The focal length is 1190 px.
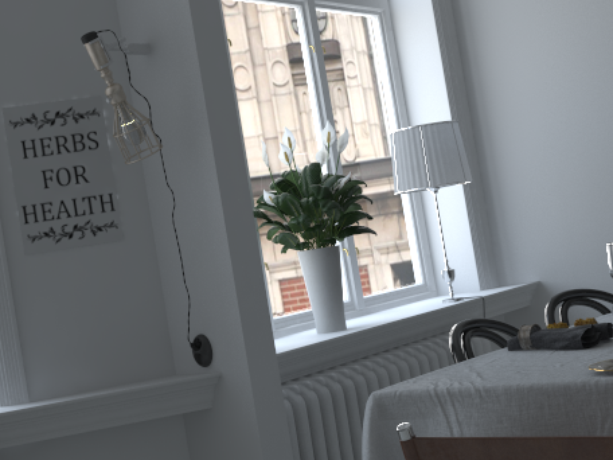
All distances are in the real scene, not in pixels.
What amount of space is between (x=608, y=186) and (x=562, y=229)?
0.28 metres

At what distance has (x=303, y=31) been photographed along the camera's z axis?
5.20 metres

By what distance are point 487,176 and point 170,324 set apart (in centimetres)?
251

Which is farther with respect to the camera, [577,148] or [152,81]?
[577,148]

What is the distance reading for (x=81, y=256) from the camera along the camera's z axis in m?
3.65

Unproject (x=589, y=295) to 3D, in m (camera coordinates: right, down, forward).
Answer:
(0.86, 0.20, 3.75)

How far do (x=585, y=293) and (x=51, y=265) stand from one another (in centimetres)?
164

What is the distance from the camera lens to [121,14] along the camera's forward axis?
3726 millimetres

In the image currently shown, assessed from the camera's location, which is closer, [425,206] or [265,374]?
[265,374]

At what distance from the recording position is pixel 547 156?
18.7 ft

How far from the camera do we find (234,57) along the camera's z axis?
15.6ft

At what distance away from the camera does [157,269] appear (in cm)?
372

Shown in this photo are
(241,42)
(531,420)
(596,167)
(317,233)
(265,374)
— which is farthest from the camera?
(596,167)

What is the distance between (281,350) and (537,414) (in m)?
1.84

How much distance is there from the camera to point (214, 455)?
3641 millimetres

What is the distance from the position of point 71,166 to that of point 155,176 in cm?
26

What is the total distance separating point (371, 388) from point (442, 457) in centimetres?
226

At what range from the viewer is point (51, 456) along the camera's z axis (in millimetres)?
3579

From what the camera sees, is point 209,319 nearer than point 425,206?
Yes

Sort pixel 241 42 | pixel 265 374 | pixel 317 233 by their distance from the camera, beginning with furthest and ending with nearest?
pixel 241 42 > pixel 317 233 > pixel 265 374

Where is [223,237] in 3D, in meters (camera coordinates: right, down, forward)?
(-0.25, 0.02, 3.53)

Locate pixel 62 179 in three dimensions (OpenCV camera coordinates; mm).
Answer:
(-755, -156, 3644)

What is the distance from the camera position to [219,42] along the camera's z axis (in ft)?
11.8
